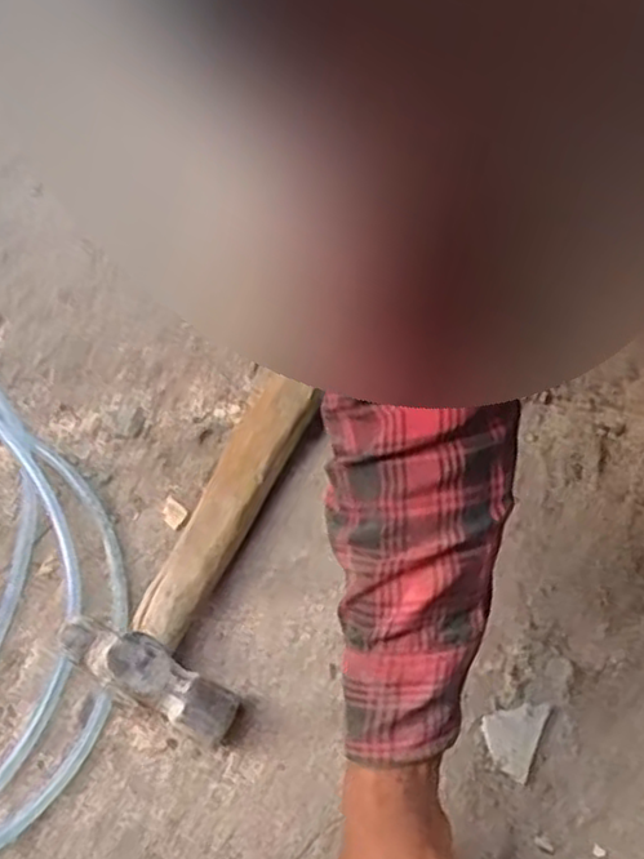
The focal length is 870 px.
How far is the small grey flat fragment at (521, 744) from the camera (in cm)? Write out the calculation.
Edge pixels: (522, 704), (522, 785)
True span ≈ 4.8 cm
Span in pixels = 785 - 704 = 81 px
Distance from the camera = focal length · true span / span in pixels = 870 · 4.8 / 81 = 51.6 cm
